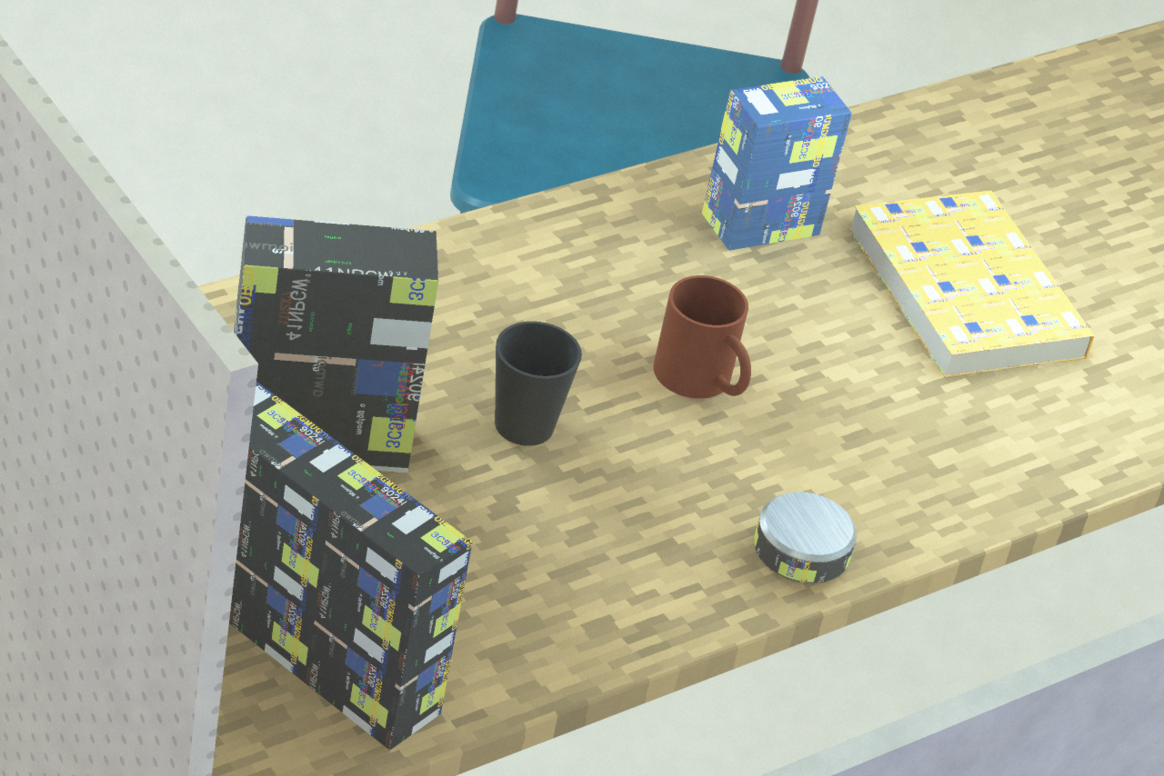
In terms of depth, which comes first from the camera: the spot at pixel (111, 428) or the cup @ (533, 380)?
the spot at pixel (111, 428)
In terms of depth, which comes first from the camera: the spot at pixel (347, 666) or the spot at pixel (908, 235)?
the spot at pixel (347, 666)
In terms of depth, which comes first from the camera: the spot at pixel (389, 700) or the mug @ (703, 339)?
the spot at pixel (389, 700)
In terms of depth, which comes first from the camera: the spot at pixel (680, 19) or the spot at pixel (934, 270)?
the spot at pixel (934, 270)
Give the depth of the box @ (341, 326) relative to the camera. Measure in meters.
2.51 metres
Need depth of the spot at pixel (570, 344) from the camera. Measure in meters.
2.66 metres
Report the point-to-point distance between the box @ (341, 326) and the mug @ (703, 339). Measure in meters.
0.37 metres
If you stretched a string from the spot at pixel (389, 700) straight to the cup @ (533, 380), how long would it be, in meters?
0.37 metres
